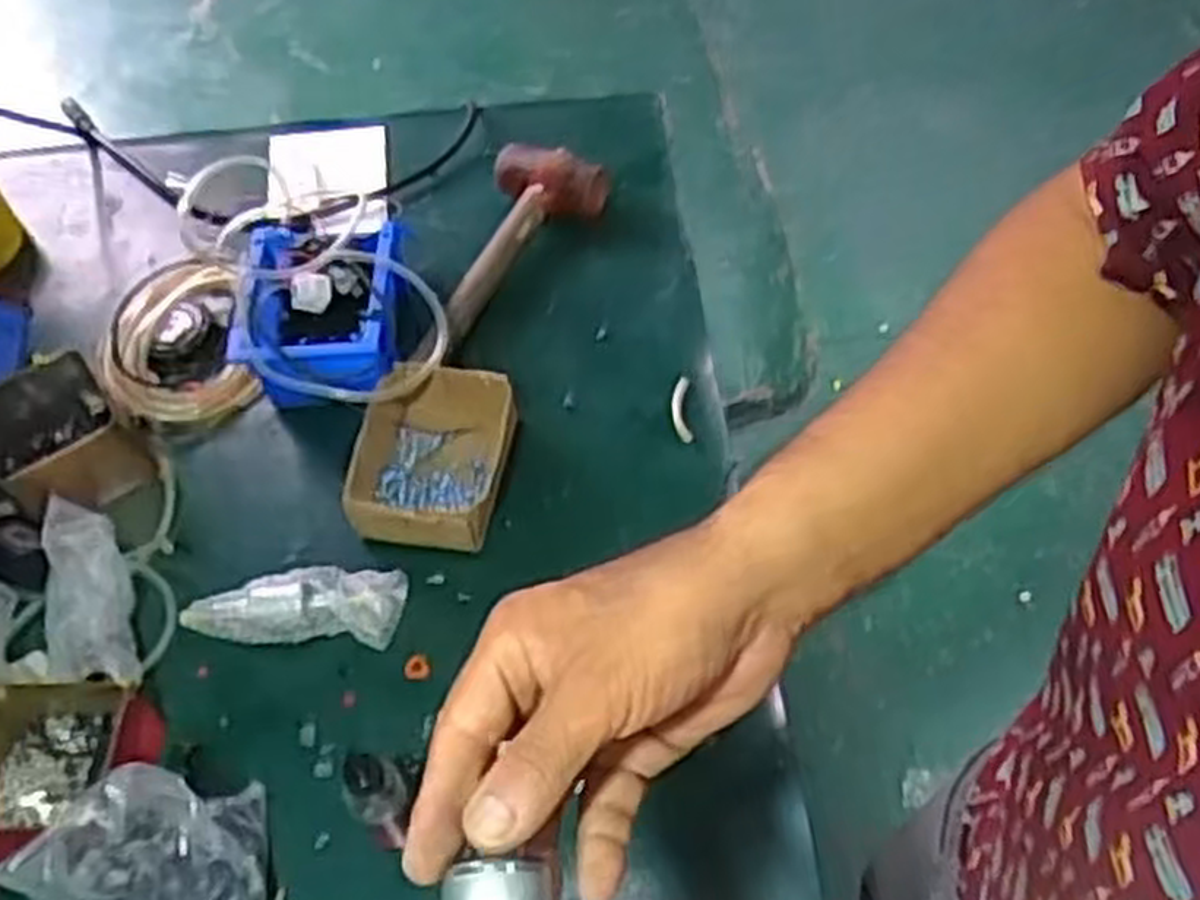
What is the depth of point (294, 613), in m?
0.79
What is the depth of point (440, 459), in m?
0.83
